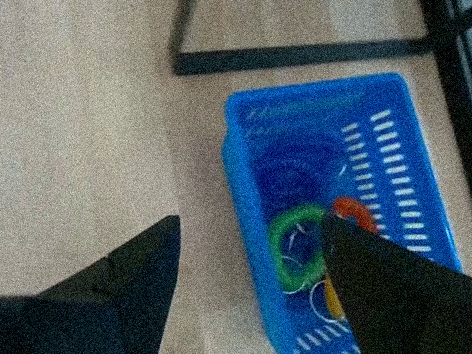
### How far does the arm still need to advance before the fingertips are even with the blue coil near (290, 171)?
Around 0.093 meters

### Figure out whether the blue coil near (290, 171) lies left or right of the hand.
Right

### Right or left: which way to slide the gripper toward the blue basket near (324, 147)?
Right

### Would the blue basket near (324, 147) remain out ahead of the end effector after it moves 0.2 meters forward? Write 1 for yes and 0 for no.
0

